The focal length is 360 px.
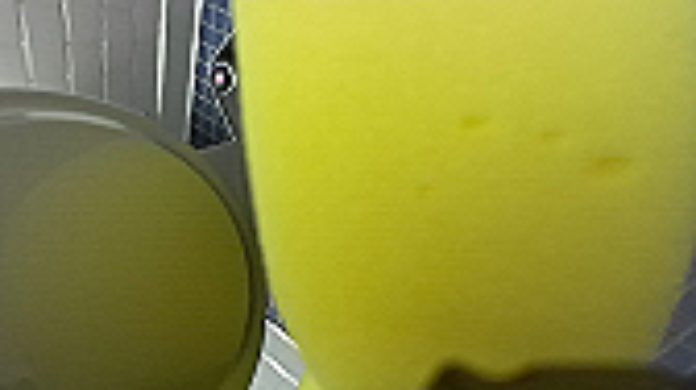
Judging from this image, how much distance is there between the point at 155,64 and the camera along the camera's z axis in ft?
3.21

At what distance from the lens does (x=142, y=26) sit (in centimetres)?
89.8

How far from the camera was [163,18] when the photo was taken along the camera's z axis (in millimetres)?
942

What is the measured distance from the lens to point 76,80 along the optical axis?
81.7cm

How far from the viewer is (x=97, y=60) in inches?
33.00

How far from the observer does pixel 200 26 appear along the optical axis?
3.449 feet

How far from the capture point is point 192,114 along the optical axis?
118.0cm

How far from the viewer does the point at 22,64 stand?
715 mm

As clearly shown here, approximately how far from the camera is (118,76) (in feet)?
2.95
